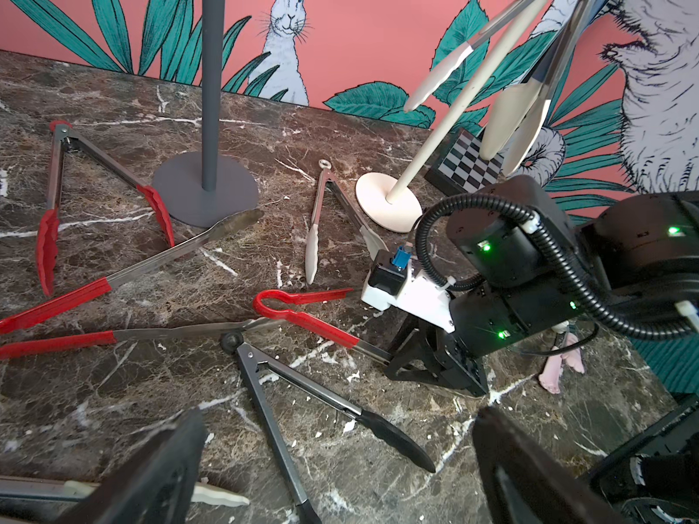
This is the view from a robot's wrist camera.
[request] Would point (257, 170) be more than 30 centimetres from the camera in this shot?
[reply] Yes.
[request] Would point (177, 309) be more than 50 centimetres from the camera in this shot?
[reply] No.
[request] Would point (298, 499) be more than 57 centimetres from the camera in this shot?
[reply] No.
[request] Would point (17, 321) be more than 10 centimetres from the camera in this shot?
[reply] Yes.
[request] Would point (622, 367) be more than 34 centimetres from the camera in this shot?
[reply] Yes.
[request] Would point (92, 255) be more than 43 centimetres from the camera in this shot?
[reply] No.
